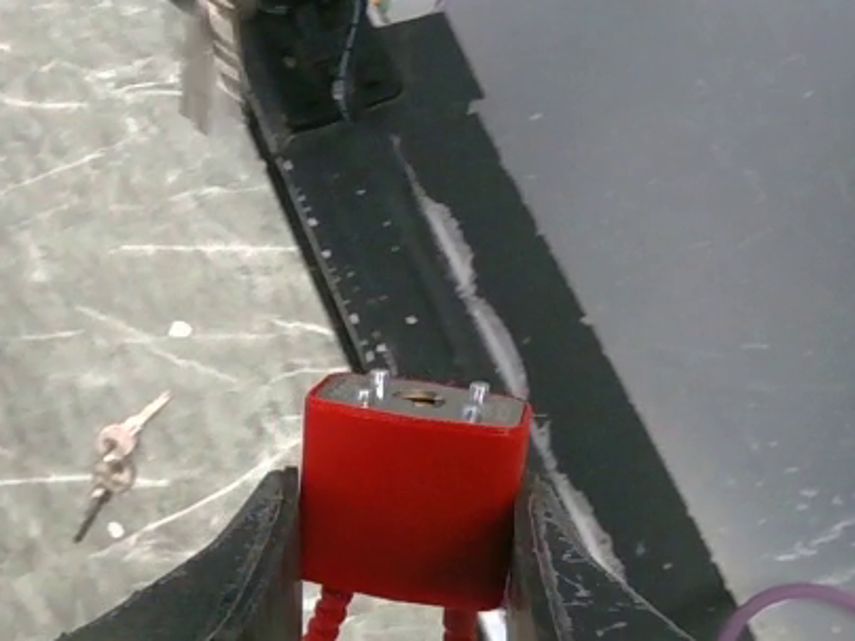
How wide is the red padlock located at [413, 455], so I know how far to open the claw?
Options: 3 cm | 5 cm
3 cm
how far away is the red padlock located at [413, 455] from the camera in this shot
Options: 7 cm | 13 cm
13 cm
